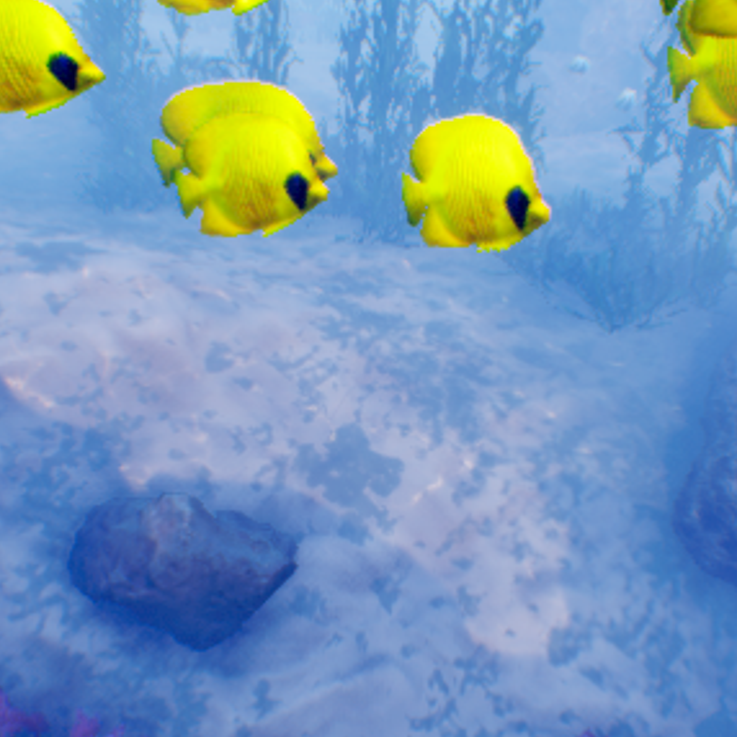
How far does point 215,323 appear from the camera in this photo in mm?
11394

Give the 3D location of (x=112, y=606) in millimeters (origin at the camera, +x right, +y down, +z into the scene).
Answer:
(-2821, 2651, 8956)

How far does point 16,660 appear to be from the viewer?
8342mm

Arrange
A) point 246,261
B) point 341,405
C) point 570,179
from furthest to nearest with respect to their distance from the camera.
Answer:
1. point 570,179
2. point 246,261
3. point 341,405

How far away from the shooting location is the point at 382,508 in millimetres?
10200

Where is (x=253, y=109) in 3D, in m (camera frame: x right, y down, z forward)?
(-0.49, -1.11, 3.69)

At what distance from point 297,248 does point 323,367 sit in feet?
15.3

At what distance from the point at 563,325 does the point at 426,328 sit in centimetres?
238

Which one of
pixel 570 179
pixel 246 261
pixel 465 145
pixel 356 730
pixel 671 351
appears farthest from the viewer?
pixel 570 179

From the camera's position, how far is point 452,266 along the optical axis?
15220 millimetres

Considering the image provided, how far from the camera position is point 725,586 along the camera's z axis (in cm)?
1026

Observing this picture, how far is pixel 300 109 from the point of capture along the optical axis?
3.75m

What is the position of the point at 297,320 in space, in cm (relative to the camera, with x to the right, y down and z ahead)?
(-102, -65, 1206)

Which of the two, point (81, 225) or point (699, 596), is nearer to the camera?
point (699, 596)

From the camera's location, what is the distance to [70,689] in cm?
831

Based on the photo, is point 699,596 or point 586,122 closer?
point 699,596

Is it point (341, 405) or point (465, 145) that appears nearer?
point (465, 145)

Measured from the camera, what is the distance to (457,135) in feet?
10.1

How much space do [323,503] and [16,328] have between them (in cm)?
454

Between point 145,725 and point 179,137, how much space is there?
667cm

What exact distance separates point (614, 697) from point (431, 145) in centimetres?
809

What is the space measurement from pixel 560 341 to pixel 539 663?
5.50 metres

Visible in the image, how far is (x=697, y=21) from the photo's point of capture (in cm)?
231
